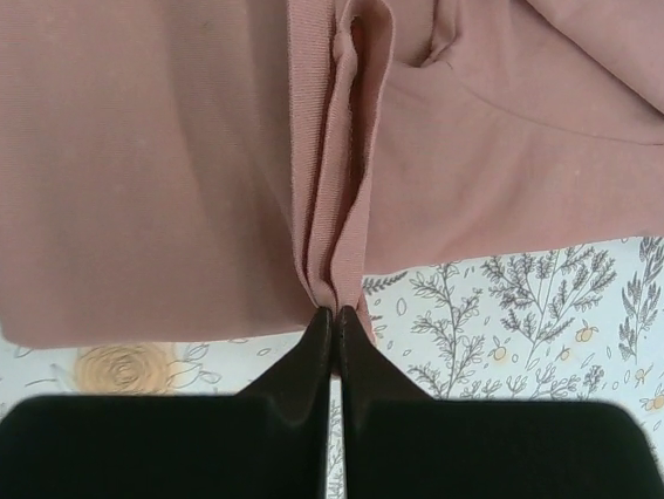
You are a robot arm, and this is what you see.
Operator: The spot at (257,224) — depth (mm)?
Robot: It's about 182 mm away.
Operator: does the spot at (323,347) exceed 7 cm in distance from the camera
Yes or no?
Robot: yes
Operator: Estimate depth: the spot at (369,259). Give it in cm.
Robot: Roughly 22.1 cm from the viewpoint.
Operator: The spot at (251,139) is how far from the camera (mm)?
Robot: 172 mm from the camera.
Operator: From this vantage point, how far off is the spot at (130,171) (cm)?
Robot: I'd say 17.5 cm.
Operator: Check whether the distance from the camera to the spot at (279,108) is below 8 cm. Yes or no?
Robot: no
